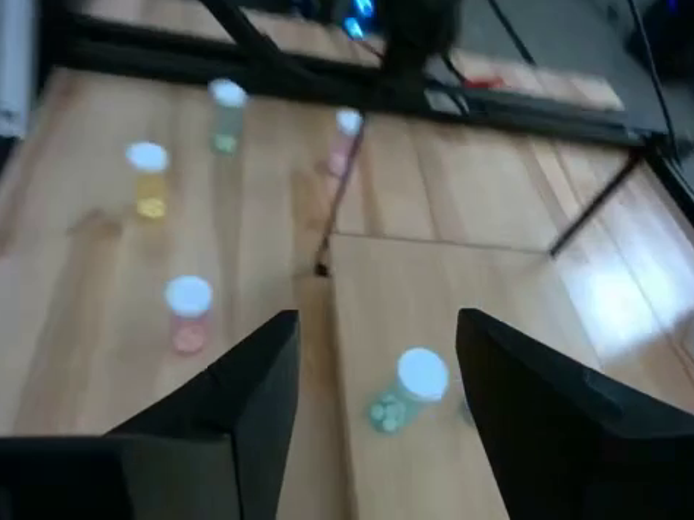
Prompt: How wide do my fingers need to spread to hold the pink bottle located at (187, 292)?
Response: 2.2 centimetres.

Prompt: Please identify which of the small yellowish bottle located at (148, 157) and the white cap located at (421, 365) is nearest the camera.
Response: The white cap.

